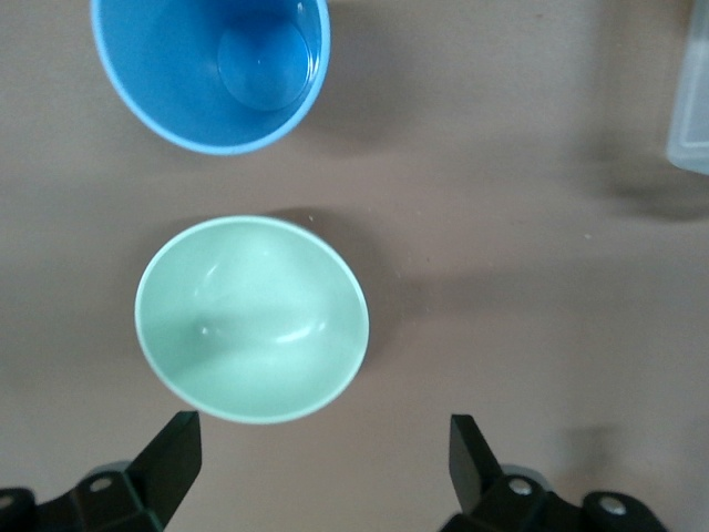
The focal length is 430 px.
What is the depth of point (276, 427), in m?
0.343
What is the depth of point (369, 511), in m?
0.377
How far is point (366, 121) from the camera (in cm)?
26.3
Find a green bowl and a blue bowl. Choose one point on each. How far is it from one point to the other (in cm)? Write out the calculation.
Green bowl: pixel (252, 320), depth ≈ 30.2 cm
Blue bowl: pixel (219, 77), depth ≈ 24.9 cm
Offset across the image ≈ 14.9 cm
Depth offset = 30.2 - 24.9 = 5.3 cm
Total distance = sqrt(offset across the image^2 + depth offset^2) = sqrt(14.9^2 + 5.3^2) = 15.8 cm
